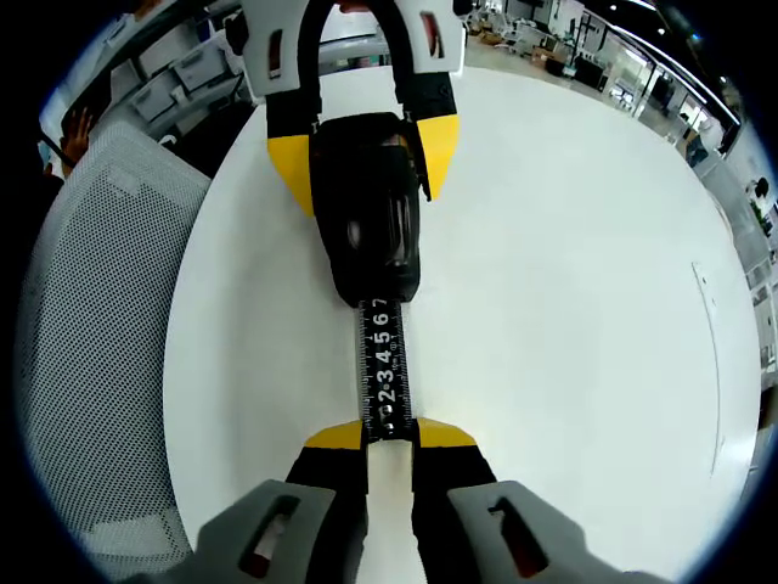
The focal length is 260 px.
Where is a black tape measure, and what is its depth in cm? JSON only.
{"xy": [387, 420], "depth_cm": 11.3}
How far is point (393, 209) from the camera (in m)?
0.09
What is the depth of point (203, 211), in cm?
19.5
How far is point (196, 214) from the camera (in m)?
0.21
